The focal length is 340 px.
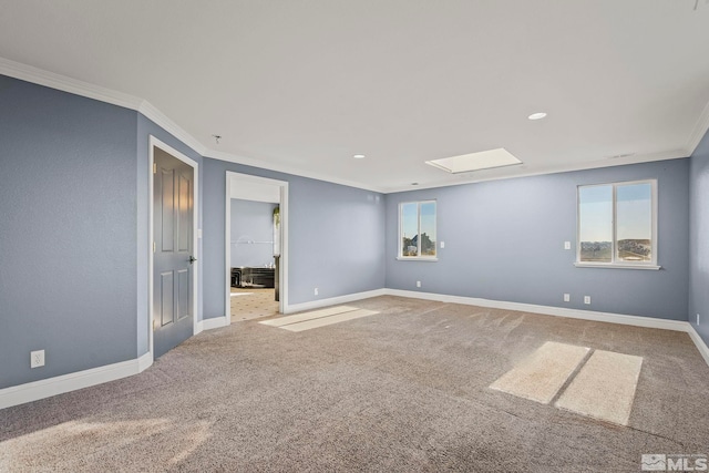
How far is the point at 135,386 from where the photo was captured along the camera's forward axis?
112 inches

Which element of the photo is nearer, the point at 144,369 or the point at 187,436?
the point at 187,436

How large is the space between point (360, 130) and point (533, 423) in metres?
3.13

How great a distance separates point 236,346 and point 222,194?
7.13ft

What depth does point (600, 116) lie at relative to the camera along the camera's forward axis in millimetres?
3424

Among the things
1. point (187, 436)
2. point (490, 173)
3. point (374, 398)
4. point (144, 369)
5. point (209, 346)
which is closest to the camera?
point (187, 436)

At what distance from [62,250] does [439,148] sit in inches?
163

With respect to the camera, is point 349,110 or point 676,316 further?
point 676,316

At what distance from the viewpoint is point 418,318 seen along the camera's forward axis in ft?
17.8

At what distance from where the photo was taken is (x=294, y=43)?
2.22m

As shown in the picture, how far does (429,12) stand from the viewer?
1899 mm

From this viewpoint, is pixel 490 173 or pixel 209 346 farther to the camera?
pixel 490 173

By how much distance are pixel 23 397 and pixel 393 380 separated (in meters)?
2.81

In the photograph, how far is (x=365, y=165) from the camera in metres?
5.59

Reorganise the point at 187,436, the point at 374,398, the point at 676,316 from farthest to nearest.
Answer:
1. the point at 676,316
2. the point at 374,398
3. the point at 187,436

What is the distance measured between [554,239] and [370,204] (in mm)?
3612

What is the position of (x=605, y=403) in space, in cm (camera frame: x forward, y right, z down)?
(256, 187, 125)

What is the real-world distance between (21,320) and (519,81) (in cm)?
417

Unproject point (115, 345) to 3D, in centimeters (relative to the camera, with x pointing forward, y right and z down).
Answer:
(301, -209, 95)

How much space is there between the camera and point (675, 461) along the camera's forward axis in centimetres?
187

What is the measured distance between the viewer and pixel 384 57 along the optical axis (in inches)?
93.4

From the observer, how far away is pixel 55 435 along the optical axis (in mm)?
2115

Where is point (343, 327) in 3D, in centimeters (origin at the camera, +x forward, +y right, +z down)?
(483, -15, 128)
